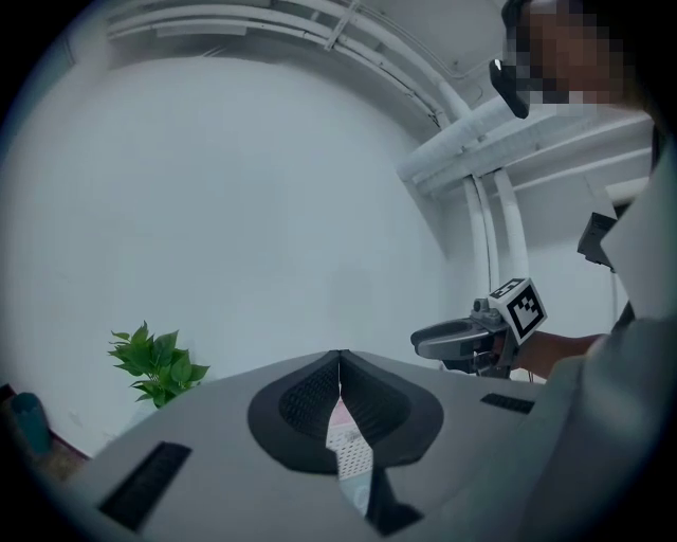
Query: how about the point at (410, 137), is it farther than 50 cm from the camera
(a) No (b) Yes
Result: (b) Yes
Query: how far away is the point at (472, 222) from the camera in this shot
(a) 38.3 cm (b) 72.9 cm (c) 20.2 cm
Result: (b) 72.9 cm
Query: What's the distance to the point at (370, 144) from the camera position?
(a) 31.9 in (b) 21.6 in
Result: (a) 31.9 in
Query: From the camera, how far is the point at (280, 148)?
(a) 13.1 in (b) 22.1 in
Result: (b) 22.1 in
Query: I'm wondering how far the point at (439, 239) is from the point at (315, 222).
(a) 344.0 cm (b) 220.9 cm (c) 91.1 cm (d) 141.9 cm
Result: (c) 91.1 cm
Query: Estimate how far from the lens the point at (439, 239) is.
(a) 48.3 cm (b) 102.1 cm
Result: (b) 102.1 cm
